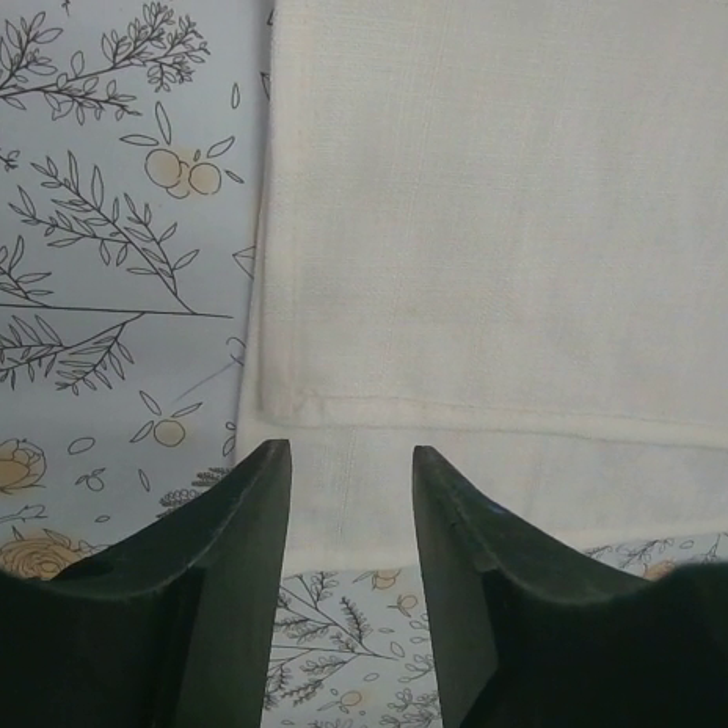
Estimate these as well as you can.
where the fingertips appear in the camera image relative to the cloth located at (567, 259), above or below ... Below
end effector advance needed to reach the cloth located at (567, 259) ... 7.2 centimetres
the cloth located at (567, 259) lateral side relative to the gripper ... Right
